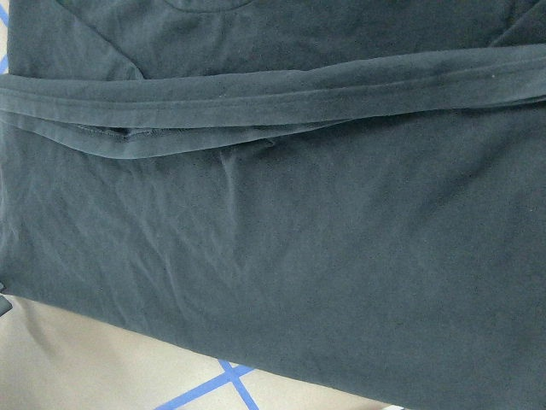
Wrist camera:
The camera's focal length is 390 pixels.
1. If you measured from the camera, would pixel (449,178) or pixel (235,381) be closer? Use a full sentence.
Of pixel (449,178) and pixel (235,381), the camera is closer to pixel (449,178).
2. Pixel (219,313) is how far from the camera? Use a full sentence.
Pixel (219,313) is at a depth of 36 cm.
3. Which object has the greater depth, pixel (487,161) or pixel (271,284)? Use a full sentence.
Between pixel (487,161) and pixel (271,284), the object deeper in the scene is pixel (271,284).
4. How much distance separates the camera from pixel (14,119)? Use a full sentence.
Pixel (14,119) lies at roughly 41 cm from the camera.
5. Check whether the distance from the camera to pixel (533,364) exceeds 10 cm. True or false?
True
